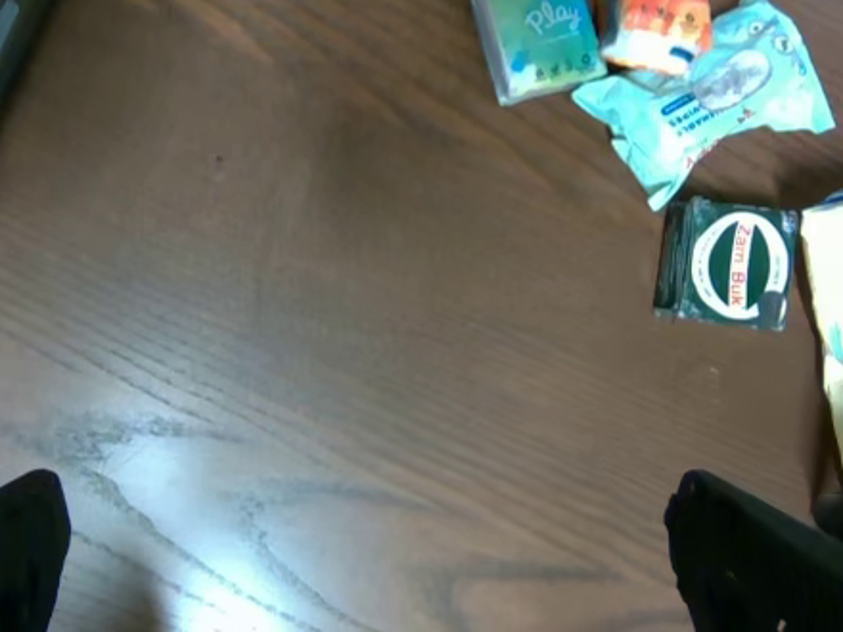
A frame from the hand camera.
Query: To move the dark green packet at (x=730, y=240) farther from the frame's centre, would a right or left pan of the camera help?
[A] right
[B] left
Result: B
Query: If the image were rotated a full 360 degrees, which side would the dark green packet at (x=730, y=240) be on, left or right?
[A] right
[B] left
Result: A
